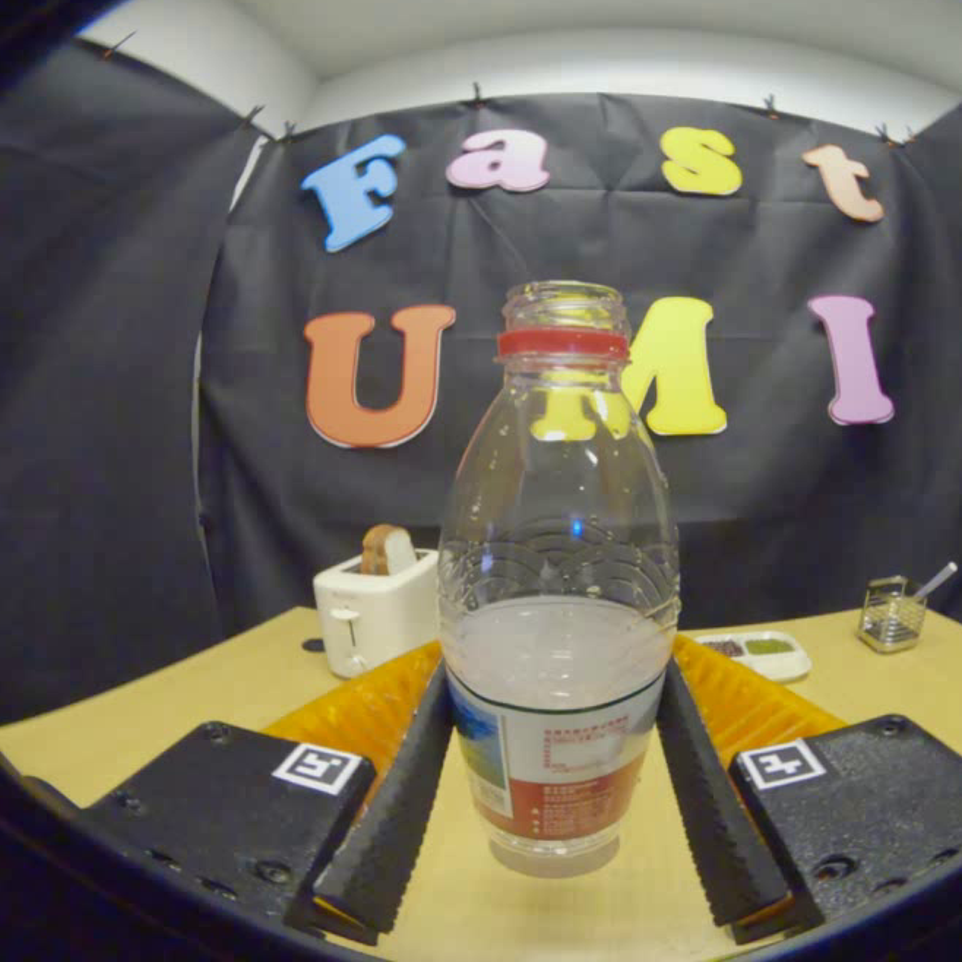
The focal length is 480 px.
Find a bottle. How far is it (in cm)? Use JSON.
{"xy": [560, 547], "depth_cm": 9.8}
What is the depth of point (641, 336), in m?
0.848
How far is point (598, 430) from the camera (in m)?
0.106
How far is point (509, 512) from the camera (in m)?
0.101
